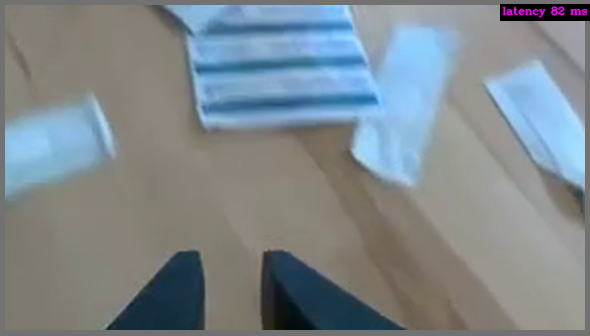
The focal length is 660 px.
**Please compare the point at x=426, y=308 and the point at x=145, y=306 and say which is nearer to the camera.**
The point at x=145, y=306

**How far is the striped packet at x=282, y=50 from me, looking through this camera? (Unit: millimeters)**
About 224 millimeters

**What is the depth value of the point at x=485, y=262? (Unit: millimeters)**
About 205 millimeters

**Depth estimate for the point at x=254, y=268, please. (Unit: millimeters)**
About 185 millimeters

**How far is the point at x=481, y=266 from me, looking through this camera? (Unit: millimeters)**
About 204 millimeters

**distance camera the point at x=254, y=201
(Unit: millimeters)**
About 195 millimeters

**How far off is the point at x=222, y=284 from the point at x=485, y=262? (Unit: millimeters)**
About 79 millimeters

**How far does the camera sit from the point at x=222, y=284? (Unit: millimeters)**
About 180 millimeters

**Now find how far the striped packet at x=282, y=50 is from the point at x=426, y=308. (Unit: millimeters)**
About 94 millimeters

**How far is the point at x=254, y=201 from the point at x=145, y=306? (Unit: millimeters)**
About 115 millimeters

